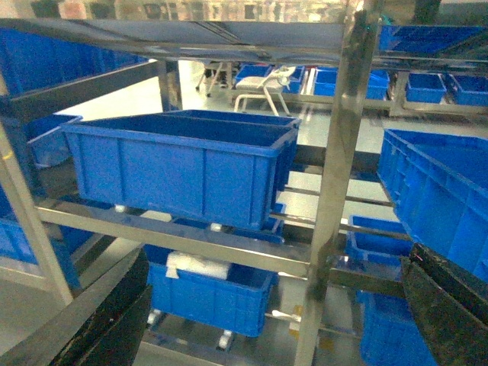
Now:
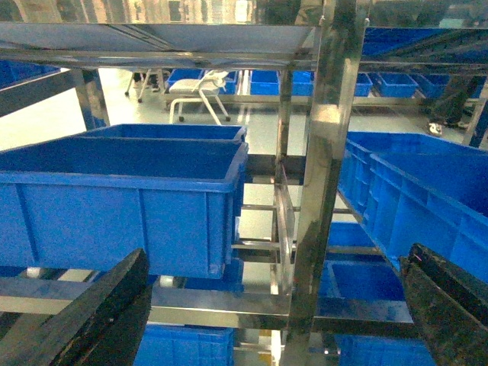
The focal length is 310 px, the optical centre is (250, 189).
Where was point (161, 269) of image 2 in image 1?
[213, 217]
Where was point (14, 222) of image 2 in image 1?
[111, 168]
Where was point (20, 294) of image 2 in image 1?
[111, 221]
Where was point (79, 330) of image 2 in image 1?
on the gripper
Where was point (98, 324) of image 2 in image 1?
on the gripper
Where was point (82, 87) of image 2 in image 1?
[164, 76]
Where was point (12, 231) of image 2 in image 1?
[109, 175]
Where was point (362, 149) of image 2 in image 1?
[404, 142]
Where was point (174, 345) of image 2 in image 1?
[216, 294]
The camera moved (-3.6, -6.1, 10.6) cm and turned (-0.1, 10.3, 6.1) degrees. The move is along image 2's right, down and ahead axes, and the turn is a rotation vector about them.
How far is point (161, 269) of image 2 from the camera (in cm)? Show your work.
In image 1: (213, 217)
Lens distortion: small
Corrected for the turn = (213, 217) rotated by (0.1, -10.3, -6.1) degrees = (158, 224)
Disparity in y = 224 - 269 = -45 px
Pixels from centre = 224 - 189 = 35 px
Depth = (focal length * move down - pixels from centre * move ahead) / disparity = (310 * (-6.1) - 35 * 10.6) / (-45) = (-1891 - 371) / (-45) = -2262 / (-45) = 50.3 cm
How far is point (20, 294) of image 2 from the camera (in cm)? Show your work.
In image 1: (111, 221)
Lens distortion: small
Corrected for the turn = (111, 221) rotated by (0.1, -10.3, -6.1) degrees = (42, 243)
Disparity in y = 243 - 294 = -51 px
Pixels from centre = 243 - 189 = 54 px
Depth = (focal length * move down - pixels from centre * move ahead) / disparity = (310 * (-6.1) - 54 * 10.6) / (-51) = (-1891 - 572.4) / (-51) = -2463.4 / (-51) = 48.3 cm
